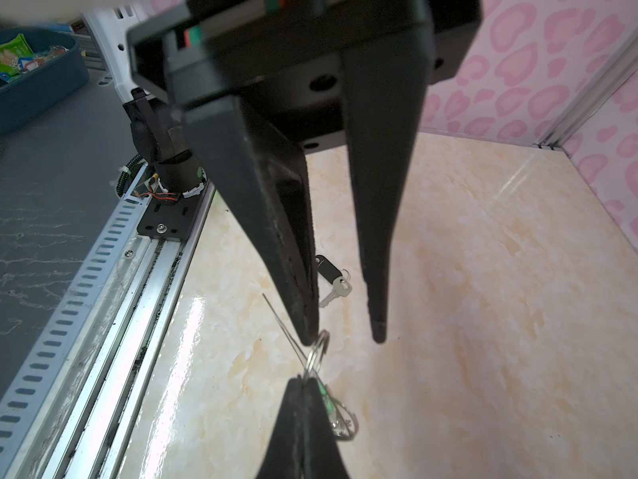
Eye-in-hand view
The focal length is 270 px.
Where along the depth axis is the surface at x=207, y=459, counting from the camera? Approx. 24.7 cm.
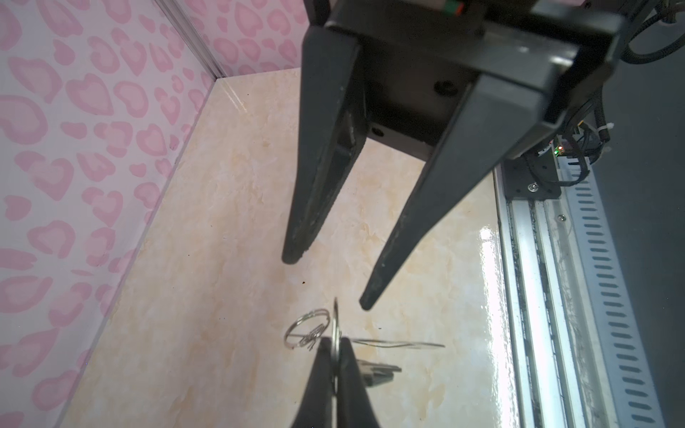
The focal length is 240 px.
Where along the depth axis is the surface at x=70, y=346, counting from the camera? Approx. 45.6 cm.
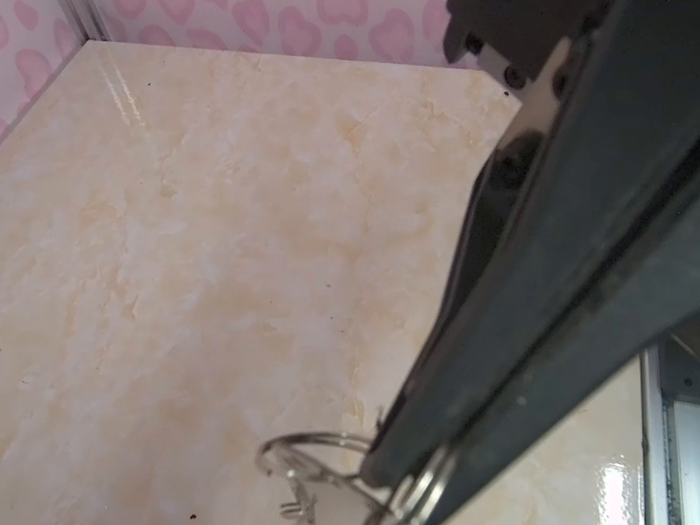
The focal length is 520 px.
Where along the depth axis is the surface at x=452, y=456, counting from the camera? Approx. 6.4 cm.
